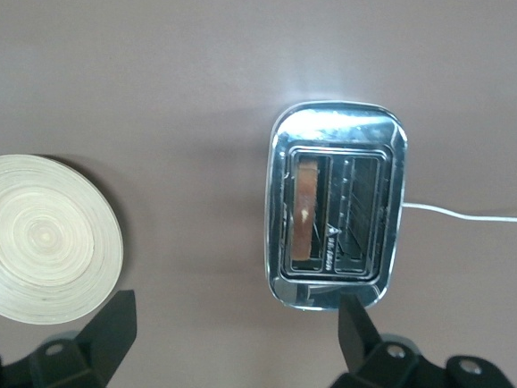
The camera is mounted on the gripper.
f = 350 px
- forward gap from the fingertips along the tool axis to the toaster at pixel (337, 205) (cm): 23.2
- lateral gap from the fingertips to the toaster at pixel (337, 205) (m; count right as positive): 0.098
